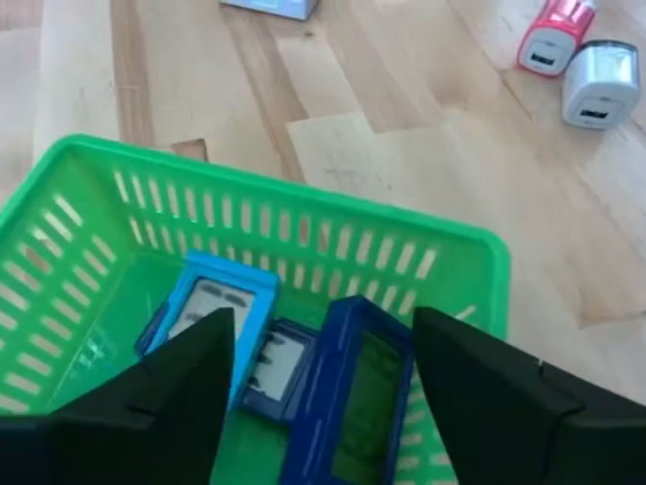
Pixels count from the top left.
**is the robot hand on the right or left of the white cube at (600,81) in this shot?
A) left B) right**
A

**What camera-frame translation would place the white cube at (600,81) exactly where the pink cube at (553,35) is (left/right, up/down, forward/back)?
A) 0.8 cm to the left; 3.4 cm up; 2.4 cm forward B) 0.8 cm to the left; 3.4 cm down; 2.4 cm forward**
A

